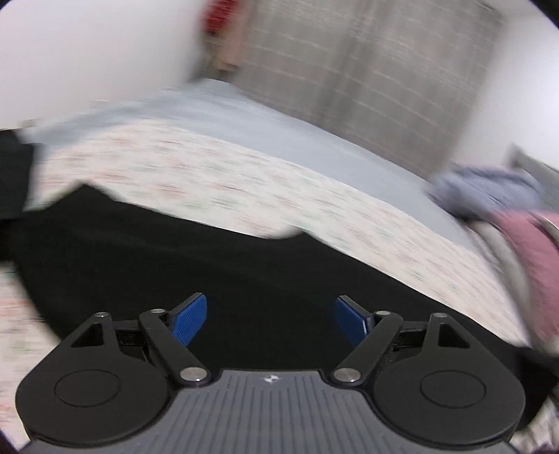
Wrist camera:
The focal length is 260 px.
**So how far away from us is the black pants at <174, 265> in this picture?**
27.1 centimeters.

**So how far away from us is the spot at <244, 272> in this picture?**
28.7 centimeters.

**So how far away from us is the spot at <122, 132> in this picture?**
49.6 centimeters.

**So how far away from us is the spot at <358, 275> in this picture?**
35.3 centimeters.

**So how far away from us is the spot at <125, 220> in this picture?**
29.4 centimeters.

**So how far away from us is the spot at <367, 171> in this picture?**
91.8 centimeters.

**How far back from the lens is the spot at <123, 66>?**
113.1 centimeters.

**Now find how far the spot at <122, 132> is from the black pants at <174, 265>.**
43.0 centimeters.

